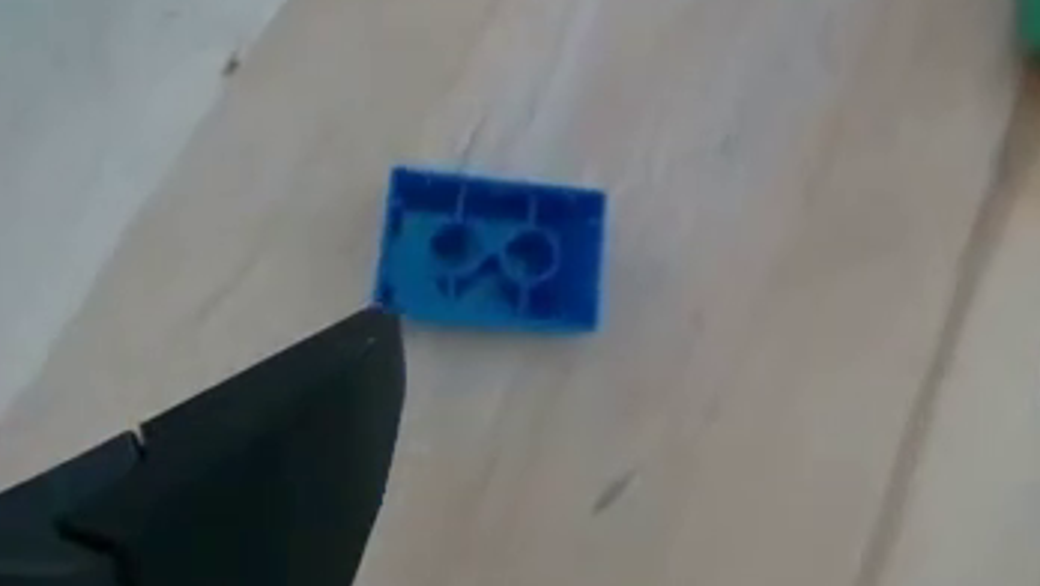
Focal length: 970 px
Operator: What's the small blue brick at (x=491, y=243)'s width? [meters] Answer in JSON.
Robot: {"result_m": 0.03}
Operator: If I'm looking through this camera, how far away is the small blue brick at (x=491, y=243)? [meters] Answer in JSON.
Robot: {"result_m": 0.21}
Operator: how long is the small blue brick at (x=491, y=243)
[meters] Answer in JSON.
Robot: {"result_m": 0.05}
